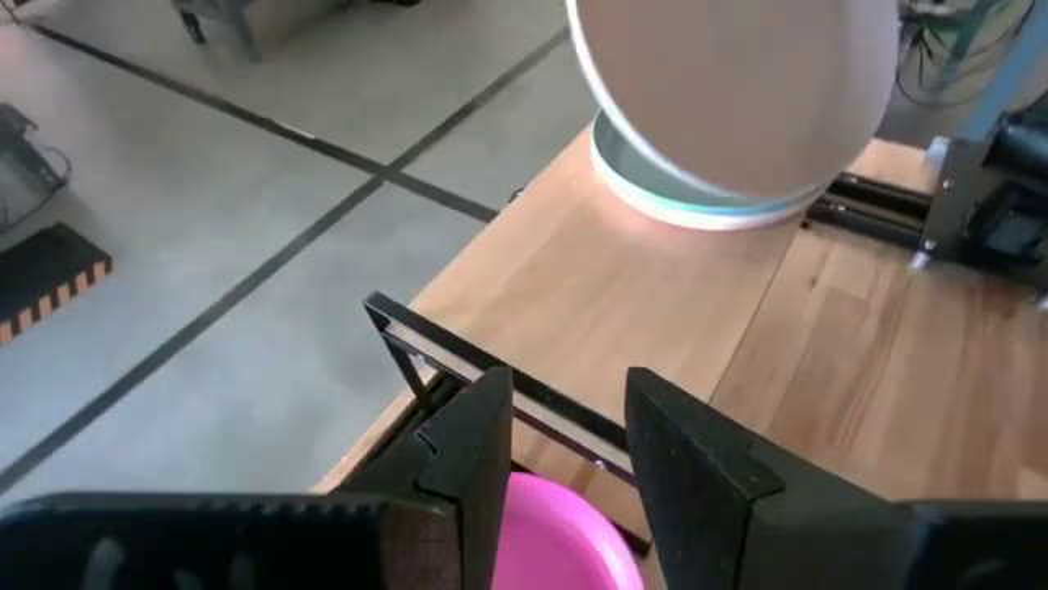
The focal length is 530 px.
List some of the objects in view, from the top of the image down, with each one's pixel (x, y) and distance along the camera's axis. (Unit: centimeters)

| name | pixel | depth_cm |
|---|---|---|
| white plate | [758, 99] | 30.4 |
| white plate | [637, 181] | 39.8 |
| pink plate | [551, 538] | 38.9 |

